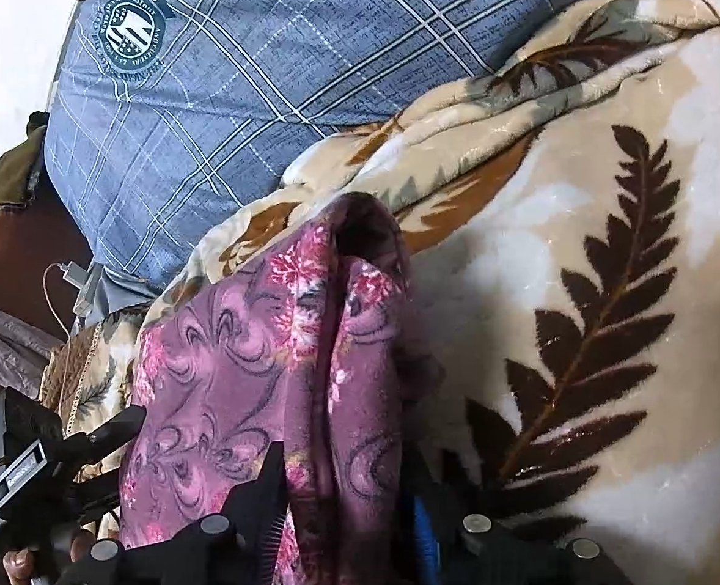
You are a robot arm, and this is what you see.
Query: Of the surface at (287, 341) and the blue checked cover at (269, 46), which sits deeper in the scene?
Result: The blue checked cover at (269, 46) is farther.
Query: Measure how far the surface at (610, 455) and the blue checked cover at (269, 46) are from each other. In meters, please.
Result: Just about 0.345 meters.
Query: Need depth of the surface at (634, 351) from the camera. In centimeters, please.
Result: Approximately 8.5 centimeters.
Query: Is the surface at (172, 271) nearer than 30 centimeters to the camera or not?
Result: no
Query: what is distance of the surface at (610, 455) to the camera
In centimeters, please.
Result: 7.5 centimeters from the camera.
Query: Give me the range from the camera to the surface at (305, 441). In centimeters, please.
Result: It's roughly 8.9 centimeters from the lens.
